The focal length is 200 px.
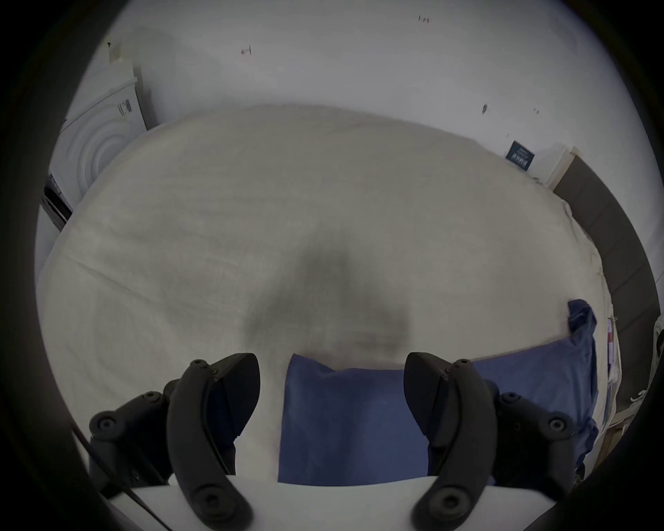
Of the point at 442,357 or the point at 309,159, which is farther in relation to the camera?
the point at 309,159

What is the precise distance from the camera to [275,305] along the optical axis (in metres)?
0.158

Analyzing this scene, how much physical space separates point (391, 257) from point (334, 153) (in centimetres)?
22.3

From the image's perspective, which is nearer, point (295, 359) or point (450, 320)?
point (295, 359)

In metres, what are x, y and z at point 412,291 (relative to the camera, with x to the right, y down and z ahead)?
(0.075, 0.024, 0.175)

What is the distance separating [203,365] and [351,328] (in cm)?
11.3

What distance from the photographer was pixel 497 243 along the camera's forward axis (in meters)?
0.229

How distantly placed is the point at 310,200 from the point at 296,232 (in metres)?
0.054

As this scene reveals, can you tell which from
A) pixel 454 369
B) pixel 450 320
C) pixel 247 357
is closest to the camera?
pixel 454 369

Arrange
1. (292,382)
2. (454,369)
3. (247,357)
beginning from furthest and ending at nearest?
(292,382), (247,357), (454,369)

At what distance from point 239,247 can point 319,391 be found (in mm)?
152

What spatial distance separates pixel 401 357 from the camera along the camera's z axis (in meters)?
0.143

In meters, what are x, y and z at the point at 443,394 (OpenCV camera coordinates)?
(0.045, 0.052, 0.060)

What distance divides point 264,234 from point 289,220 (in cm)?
3.3

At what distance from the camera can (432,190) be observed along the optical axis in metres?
0.274

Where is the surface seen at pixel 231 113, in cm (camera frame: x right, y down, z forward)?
(-33.6, -50.6, 46.3)

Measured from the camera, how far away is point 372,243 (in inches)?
7.89

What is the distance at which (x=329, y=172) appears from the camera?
26.5 cm

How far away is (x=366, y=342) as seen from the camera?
0.487 ft

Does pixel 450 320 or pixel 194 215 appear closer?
pixel 450 320

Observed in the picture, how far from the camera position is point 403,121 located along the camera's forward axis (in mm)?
523

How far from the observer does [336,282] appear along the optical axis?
6.84 inches

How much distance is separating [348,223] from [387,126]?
43.9 cm
